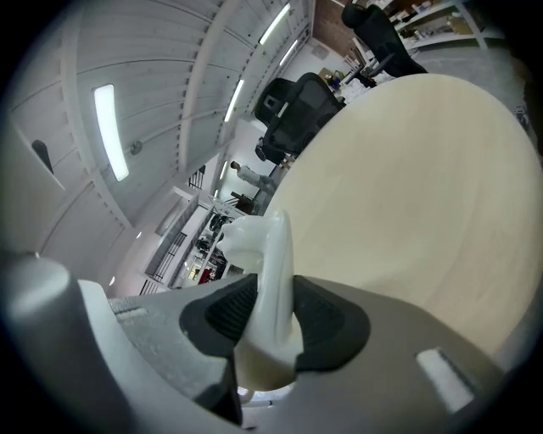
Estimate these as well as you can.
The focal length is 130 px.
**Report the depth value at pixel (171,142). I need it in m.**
2.04

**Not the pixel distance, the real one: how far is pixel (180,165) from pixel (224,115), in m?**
2.14

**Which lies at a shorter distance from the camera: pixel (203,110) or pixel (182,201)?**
pixel (203,110)

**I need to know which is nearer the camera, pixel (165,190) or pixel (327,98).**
pixel (327,98)

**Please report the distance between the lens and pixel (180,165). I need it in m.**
2.73

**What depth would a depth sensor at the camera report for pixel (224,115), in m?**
3.34

